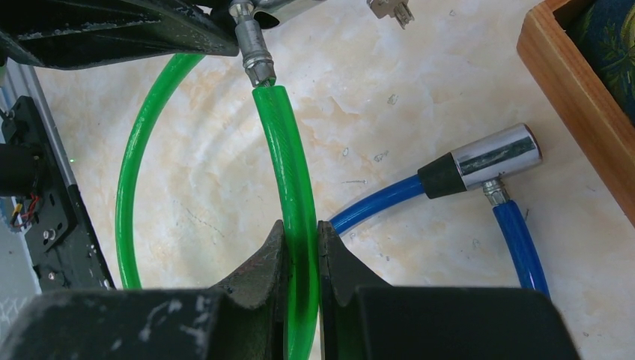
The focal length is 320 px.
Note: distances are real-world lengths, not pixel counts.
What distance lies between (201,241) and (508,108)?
25.7cm

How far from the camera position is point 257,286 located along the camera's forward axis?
75 mm

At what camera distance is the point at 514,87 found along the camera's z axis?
0.604 ft

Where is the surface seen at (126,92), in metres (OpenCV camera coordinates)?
(-0.200, -0.094, 0.337)

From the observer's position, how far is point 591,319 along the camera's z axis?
16.8cm

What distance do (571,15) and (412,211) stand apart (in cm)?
12.6

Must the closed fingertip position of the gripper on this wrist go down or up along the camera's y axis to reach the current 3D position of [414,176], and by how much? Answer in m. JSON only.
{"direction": "up", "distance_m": 0.024}

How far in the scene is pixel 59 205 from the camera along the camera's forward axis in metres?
0.371

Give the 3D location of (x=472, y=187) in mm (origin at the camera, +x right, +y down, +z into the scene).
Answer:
(85, 3, 178)

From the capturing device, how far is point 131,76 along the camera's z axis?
334 mm

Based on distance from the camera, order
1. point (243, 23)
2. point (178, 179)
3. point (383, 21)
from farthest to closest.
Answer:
point (178, 179) → point (383, 21) → point (243, 23)

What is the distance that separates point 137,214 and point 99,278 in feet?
0.309

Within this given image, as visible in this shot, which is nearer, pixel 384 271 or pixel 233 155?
pixel 384 271

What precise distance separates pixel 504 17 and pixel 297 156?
16.0 cm

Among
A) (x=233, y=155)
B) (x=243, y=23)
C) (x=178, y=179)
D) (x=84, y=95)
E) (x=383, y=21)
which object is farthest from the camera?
(x=84, y=95)

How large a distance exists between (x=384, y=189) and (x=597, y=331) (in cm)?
13.2

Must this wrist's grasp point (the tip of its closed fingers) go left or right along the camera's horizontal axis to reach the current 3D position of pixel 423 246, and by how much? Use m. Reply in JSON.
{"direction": "right", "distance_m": 0.071}

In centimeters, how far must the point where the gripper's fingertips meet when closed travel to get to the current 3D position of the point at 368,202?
6.9

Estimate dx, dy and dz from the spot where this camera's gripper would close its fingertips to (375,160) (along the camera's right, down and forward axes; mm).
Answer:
(43, -35, 71)

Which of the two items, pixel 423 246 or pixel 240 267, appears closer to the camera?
pixel 240 267

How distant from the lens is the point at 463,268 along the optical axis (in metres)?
0.195

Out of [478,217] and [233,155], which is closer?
[478,217]

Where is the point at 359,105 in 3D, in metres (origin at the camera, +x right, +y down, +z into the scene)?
(0.029, -0.053, 0.225)

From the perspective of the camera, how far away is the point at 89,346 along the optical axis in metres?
0.030

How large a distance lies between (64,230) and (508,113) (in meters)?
0.450

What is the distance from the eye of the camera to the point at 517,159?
165mm

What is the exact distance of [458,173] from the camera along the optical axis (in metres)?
0.175
